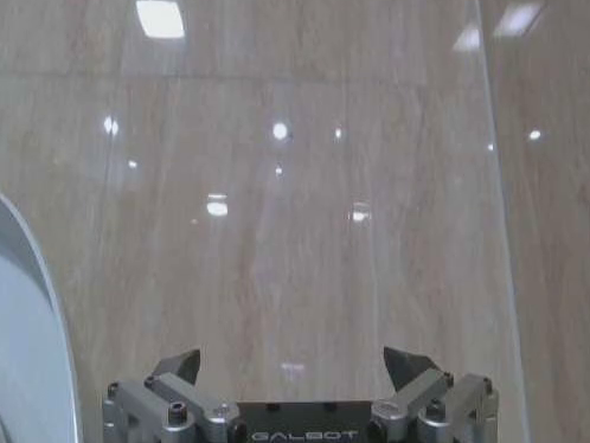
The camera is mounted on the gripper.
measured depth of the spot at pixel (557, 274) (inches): 15.1
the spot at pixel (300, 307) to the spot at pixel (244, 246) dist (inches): 3.3
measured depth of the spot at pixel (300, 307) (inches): 17.0
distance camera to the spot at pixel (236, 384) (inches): 16.0
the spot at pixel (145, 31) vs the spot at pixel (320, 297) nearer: spot at pixel (320, 297)
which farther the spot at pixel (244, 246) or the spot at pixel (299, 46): spot at pixel (299, 46)
